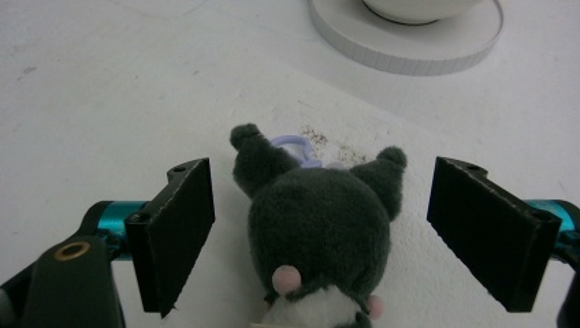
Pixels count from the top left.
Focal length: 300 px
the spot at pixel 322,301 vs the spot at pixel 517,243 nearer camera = The spot at pixel 517,243
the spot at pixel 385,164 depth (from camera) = 15.0 cm
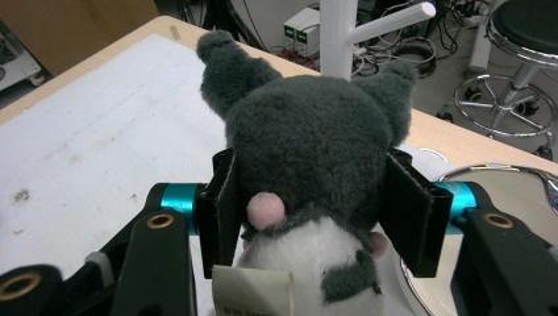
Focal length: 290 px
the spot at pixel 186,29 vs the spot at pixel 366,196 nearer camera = The spot at pixel 366,196
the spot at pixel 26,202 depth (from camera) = 35.7 cm
